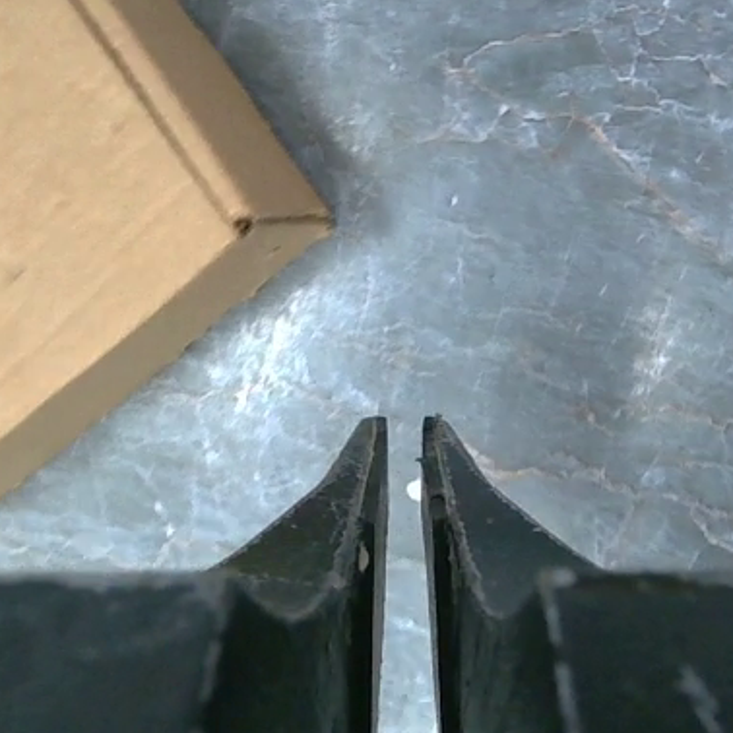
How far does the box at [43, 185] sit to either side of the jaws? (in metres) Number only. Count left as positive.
0.074
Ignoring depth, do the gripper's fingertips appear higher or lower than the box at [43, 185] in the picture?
lower
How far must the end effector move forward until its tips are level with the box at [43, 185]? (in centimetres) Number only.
4.6
